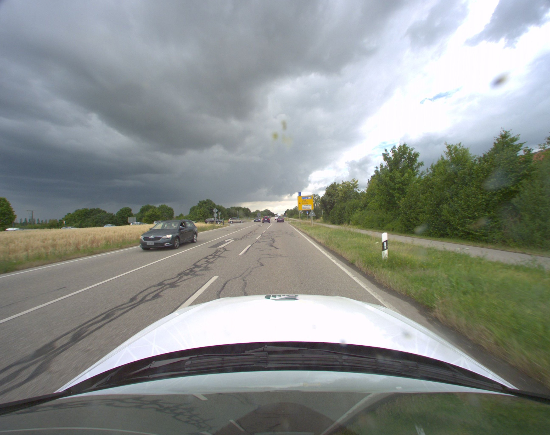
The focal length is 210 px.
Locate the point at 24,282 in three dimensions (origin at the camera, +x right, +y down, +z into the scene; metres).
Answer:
(-6.56, 1.68, 5.32)

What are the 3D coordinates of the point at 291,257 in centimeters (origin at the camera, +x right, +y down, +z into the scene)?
(46, 149, 749)

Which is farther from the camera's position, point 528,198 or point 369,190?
point 369,190

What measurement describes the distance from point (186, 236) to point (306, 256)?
7.52 meters

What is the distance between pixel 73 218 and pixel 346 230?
320ft

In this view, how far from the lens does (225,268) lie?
6100mm

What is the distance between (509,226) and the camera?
9.21 metres

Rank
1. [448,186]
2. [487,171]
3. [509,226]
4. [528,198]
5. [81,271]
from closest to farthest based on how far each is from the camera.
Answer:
1. [81,271]
2. [528,198]
3. [509,226]
4. [487,171]
5. [448,186]

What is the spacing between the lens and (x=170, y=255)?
838 centimetres

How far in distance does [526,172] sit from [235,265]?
13.4 metres

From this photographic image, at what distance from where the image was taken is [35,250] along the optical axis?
27.6 ft

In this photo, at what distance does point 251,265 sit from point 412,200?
14.4 meters

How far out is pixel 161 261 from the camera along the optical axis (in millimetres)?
7355

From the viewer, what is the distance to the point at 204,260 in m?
7.35

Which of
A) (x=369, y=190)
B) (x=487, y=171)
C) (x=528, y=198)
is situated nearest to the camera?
(x=528, y=198)

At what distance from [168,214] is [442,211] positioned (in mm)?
82273

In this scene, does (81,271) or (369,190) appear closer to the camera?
(81,271)

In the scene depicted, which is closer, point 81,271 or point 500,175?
point 81,271

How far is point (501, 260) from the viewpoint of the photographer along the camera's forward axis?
5.83 metres

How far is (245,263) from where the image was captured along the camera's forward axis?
22.1ft

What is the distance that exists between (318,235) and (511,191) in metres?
9.46

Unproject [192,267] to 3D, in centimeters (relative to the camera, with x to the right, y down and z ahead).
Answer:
(-270, 157, 644)

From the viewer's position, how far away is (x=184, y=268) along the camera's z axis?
243 inches
